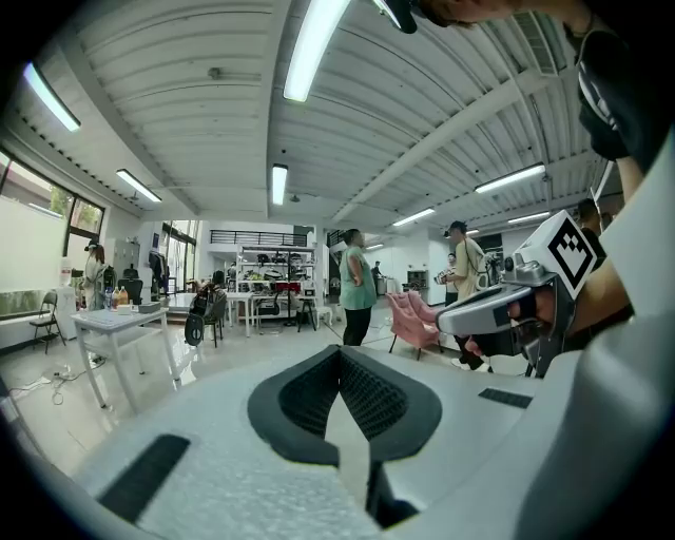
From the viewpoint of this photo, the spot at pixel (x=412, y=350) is 2.1 m away.
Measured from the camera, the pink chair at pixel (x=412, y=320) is 1.8 m away.
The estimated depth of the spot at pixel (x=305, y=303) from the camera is 3.1 m.
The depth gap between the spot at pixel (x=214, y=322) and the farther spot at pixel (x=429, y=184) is 0.7 m.
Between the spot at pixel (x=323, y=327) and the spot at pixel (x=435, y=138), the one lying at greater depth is the spot at pixel (x=323, y=327).
